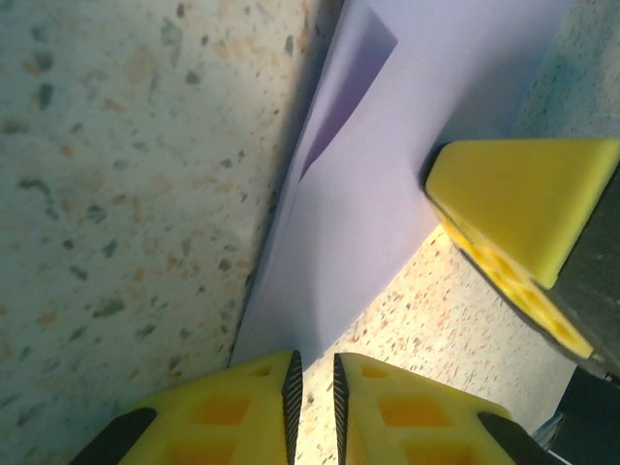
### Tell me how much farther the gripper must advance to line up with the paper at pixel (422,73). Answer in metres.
0.031 metres

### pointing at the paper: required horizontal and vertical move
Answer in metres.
0.025 metres to the right, 0.066 metres up

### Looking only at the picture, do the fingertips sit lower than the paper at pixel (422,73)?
yes

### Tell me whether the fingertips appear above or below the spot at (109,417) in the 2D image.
above

